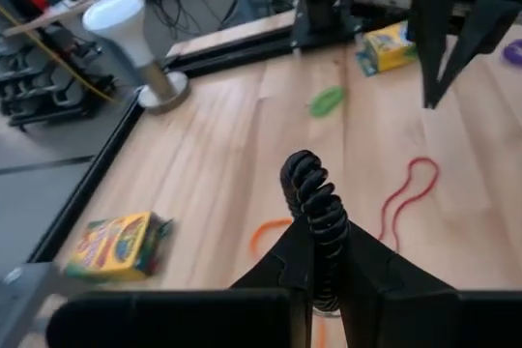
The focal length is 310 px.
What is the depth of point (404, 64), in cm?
44.3
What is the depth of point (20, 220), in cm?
199.3
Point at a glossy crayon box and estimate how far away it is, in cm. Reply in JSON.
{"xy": [116, 254], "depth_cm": 34.4}
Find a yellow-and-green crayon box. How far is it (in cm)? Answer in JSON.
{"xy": [390, 49], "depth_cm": 43.3}
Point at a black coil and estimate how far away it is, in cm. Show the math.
Position in the image: (312, 201)
Edge pixels: (301, 151), (337, 288)
Apparent span = sqrt((337 - 301)**2 + (288 - 151)**2) = 142 px
True span ~ 4.2 cm
Distance from the camera = focal length * true span / apparent span = 310 * 4.2 / 142 = 9.2 cm
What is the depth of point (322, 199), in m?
0.089
